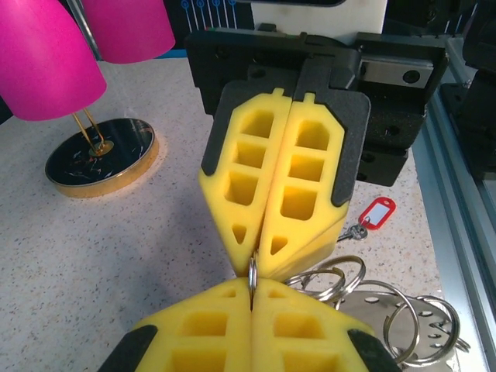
(1) More than 5 centimeters wide: is that true of the red tag at x=376, y=215?
Solution: No
(2) Taking depth into account, what's the distance between the black gold-rimmed disc at x=80, y=174 and the red tag at x=376, y=215 (centimeters)? Digits only.
Solution: 36.2
(3) closer to camera: the red tag at x=376, y=215 or the black gold-rimmed disc at x=80, y=174?
Solution: red tag
